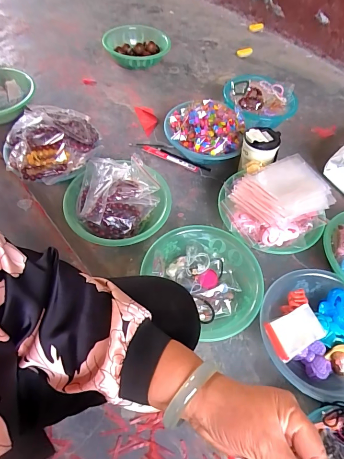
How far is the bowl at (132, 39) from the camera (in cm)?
116.7
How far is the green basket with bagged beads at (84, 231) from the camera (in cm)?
73.6
